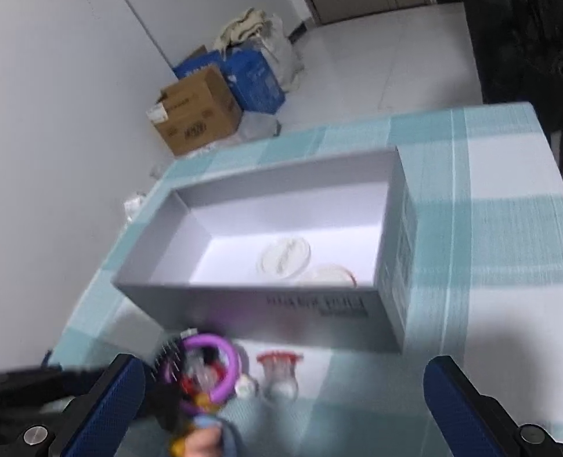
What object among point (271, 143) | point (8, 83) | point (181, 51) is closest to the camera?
point (271, 143)

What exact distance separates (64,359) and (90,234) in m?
0.872

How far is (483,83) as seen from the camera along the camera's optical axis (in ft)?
1.460

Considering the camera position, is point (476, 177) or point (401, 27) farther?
point (401, 27)

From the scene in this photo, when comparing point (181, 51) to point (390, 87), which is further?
point (181, 51)

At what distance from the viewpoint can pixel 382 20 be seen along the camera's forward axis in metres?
1.942

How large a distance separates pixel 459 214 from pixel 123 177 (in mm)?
1167

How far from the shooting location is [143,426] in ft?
0.666

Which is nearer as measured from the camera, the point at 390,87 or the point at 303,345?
the point at 303,345

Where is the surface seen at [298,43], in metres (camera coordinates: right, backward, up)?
(0.106, -2.174, 1.242)

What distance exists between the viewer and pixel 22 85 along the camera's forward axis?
0.815 m

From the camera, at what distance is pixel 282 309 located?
17.0 cm

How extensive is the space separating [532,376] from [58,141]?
120.6 cm

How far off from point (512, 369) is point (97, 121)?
1.255 m

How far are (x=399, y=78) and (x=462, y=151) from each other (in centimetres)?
121.2

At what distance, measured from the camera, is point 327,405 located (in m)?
0.169

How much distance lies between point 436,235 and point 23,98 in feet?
3.751

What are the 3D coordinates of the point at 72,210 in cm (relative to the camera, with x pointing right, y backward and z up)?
(-66.0, -99.5, 6.7)

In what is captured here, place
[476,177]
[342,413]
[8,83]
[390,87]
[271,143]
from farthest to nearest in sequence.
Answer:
[390,87] → [8,83] → [271,143] → [476,177] → [342,413]

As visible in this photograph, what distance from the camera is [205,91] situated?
1.103m

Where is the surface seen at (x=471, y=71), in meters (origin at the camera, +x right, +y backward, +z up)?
(0.714, -1.136, 0.616)

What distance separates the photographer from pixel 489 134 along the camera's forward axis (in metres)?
0.256

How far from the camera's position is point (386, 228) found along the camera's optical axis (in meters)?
0.155
